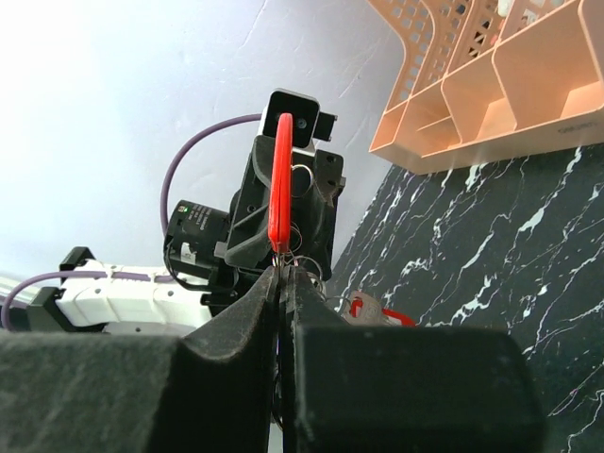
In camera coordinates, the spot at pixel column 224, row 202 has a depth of 0.748 m.
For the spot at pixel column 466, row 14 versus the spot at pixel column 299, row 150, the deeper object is the spot at pixel column 466, row 14.
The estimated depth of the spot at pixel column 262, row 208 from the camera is 0.220 m.
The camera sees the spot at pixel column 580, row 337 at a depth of 0.251 m.
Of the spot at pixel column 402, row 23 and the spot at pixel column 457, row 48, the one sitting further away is the spot at pixel column 402, row 23.
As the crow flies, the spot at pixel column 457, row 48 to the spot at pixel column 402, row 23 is 0.189 m.
